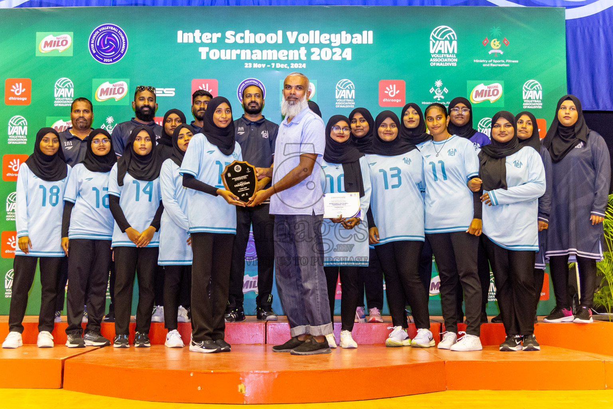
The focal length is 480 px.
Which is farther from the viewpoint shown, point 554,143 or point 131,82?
point 131,82

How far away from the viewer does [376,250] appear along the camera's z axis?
152 inches

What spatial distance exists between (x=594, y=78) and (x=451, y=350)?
4107 millimetres

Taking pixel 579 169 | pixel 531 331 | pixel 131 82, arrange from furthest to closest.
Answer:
pixel 131 82 > pixel 579 169 > pixel 531 331

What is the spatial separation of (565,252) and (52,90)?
5.57 meters

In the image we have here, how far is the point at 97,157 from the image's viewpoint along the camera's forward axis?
4023mm

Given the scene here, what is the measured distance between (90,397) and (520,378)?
2.65 meters

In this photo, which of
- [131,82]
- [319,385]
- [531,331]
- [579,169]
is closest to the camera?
[319,385]

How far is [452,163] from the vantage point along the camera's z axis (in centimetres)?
372

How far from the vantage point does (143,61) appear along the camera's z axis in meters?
5.47

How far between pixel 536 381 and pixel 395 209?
150 cm

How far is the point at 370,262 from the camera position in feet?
14.8

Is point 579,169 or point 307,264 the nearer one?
point 307,264

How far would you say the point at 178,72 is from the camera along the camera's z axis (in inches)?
215

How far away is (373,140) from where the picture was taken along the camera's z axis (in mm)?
4031

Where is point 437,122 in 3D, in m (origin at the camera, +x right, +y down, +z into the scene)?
(1.05, -0.66, 3.87)

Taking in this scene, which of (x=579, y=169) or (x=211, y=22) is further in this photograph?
(x=211, y=22)

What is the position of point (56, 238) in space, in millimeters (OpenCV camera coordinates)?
(-2025, 274, 3904)

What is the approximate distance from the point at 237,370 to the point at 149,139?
2109 millimetres

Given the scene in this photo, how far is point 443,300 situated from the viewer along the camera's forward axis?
3.74 meters

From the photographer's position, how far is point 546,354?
3.36 metres

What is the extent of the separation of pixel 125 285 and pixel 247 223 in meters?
1.15

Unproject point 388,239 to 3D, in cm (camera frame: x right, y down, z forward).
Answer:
(64, 27, 374)
